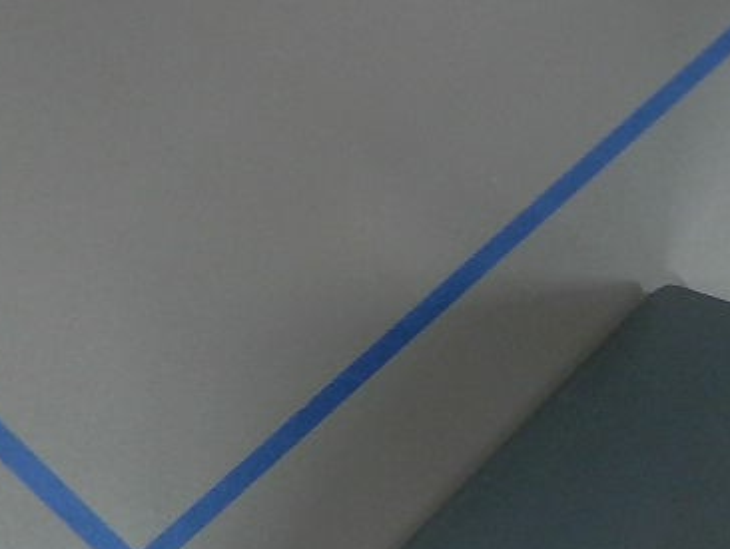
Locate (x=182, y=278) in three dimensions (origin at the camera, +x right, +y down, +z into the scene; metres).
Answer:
(-0.071, 0.001, 0.372)

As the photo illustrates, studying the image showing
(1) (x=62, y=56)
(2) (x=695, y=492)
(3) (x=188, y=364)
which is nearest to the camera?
(2) (x=695, y=492)

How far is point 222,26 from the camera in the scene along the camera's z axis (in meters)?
0.361

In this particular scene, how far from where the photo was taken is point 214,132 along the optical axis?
0.367m

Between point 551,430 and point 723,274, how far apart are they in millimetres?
113

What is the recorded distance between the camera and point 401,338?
15.40 inches

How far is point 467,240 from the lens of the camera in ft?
1.283

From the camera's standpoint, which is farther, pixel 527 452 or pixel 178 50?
pixel 527 452

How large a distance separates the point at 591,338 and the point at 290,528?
0.496 ft

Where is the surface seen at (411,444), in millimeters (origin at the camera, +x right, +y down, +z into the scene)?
(20, 72, 398)

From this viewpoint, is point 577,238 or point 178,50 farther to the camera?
point 577,238

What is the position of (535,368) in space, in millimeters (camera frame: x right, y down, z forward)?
(75, 41, 404)

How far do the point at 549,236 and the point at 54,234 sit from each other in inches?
7.86

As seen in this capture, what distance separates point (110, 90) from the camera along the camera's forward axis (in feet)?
1.171

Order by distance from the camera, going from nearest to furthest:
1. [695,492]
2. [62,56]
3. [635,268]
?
[695,492] < [62,56] < [635,268]

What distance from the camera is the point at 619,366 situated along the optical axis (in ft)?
1.253

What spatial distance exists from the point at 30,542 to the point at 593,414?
0.733 feet

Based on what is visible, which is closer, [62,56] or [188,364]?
[62,56]

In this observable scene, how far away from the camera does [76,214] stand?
1.185 ft

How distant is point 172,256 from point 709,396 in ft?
0.684

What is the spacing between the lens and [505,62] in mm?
384

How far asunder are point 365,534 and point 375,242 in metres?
0.123

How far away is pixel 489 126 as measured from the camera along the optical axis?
1.267 ft
